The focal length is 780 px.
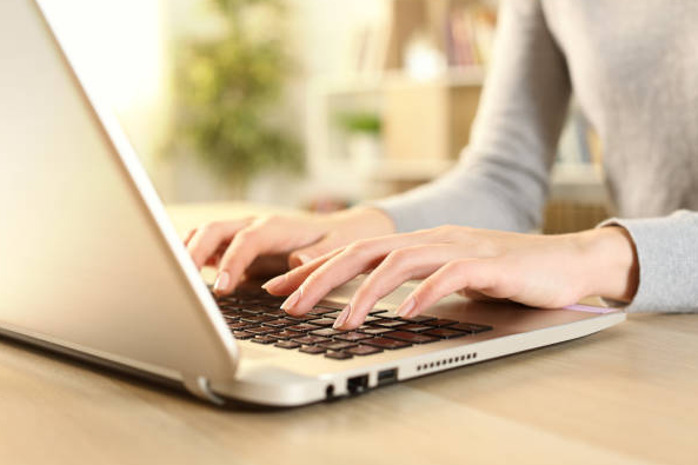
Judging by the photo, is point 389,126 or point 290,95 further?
point 290,95

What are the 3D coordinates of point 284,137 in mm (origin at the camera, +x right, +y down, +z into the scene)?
(-391, -575, 4711)

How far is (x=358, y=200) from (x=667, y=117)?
10.9ft

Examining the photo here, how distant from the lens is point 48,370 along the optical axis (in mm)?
535

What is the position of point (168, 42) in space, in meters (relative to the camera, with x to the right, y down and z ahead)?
(-1.08, -1.14, 4.70)

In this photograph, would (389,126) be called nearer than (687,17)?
No

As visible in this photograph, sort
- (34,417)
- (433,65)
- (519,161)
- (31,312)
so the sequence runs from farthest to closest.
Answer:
(433,65), (519,161), (31,312), (34,417)

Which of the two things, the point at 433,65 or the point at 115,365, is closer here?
the point at 115,365

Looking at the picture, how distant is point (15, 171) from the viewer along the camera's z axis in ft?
1.54

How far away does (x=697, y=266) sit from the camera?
2.32 feet

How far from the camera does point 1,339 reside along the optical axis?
2.04ft

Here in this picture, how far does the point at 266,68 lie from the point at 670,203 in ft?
11.4

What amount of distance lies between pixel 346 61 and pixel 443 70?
0.98 metres

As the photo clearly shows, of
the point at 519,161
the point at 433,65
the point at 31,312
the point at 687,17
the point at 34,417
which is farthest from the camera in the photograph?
the point at 433,65

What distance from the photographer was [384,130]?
13.1 feet

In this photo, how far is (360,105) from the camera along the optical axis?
442 centimetres

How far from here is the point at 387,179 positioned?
13.3 feet

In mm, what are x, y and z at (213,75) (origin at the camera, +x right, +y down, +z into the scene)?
(-755, -873, 4352)

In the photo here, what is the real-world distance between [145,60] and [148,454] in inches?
176

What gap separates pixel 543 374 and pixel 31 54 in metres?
0.37

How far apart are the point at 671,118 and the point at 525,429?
0.83m

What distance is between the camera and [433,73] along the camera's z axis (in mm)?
3706

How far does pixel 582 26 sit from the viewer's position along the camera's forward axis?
119cm
